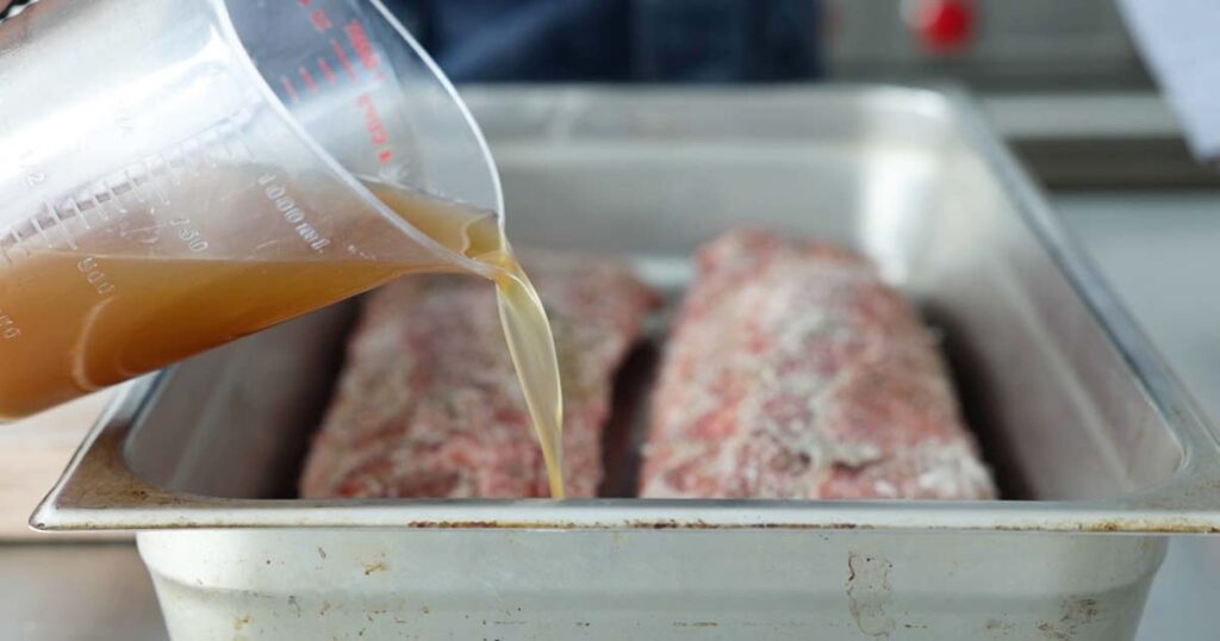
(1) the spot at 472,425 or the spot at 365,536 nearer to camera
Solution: The spot at 365,536
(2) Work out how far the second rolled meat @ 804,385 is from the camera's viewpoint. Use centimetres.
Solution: 64.6 cm
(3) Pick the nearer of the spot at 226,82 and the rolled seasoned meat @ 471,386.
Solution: The spot at 226,82
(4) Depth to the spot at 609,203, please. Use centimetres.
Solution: 82.2 cm
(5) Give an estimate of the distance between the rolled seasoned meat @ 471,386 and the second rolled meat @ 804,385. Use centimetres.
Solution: 11.2 cm
